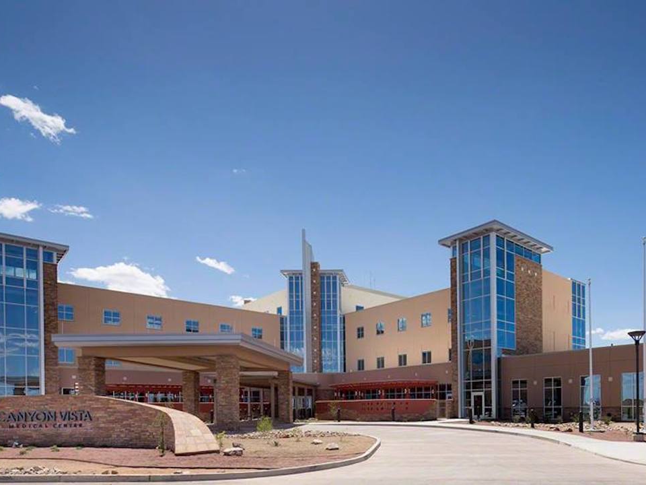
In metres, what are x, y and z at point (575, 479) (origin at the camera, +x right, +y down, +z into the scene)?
(5.76, 5.40, 15.06)

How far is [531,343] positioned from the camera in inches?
2058

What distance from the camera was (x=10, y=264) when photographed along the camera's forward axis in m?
50.1

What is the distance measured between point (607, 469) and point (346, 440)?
11637 millimetres

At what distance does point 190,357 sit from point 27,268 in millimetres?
22621

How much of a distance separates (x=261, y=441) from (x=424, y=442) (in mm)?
6922

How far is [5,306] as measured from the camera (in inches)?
1934

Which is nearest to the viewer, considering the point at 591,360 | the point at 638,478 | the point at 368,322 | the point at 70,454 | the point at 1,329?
the point at 638,478

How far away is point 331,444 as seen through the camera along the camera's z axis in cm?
2242

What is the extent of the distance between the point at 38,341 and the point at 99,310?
21.1 feet

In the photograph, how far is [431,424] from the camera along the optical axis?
141 ft

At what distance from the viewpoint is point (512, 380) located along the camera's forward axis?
157 ft

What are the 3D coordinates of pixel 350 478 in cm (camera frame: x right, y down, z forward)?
(65, 559, 1576)

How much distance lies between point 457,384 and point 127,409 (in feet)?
109

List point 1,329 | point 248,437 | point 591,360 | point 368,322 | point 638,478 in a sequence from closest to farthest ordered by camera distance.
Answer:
point 638,478 → point 248,437 → point 591,360 → point 1,329 → point 368,322

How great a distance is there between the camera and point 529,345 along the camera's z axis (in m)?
52.0

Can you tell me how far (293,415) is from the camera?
50924 millimetres

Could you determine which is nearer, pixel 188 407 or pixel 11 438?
pixel 11 438

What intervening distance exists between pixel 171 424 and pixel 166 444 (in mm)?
668

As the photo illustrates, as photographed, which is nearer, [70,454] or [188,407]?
[70,454]

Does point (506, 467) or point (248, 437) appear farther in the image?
point (248, 437)

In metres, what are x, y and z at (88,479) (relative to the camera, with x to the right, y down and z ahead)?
(-5.43, 5.49, 15.54)

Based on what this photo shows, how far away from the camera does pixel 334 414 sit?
56.7 meters
